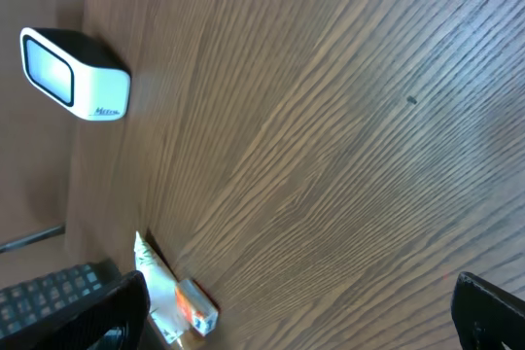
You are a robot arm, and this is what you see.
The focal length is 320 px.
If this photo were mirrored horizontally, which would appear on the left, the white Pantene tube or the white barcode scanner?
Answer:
The white Pantene tube.
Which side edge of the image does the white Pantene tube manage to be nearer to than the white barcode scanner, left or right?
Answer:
Right.
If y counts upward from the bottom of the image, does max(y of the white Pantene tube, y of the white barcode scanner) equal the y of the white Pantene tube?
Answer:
No.
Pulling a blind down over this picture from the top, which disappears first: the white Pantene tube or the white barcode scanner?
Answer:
The white barcode scanner.
